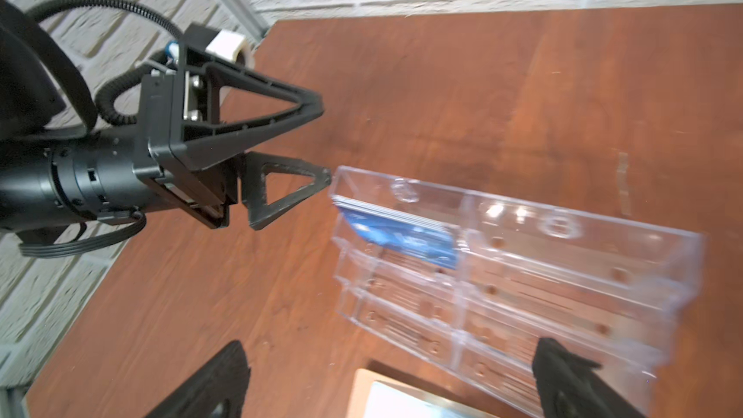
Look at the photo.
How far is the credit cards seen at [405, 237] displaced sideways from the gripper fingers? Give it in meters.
Right 0.008 m
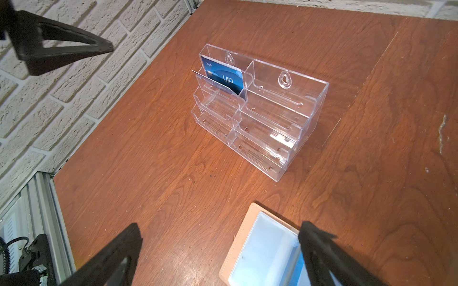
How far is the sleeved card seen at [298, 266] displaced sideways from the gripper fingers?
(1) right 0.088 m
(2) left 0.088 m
(1)
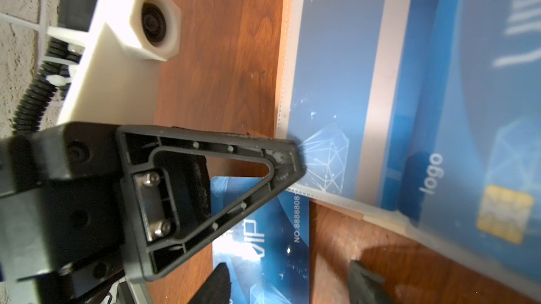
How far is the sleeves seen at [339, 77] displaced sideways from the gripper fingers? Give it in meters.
Right 0.019 m
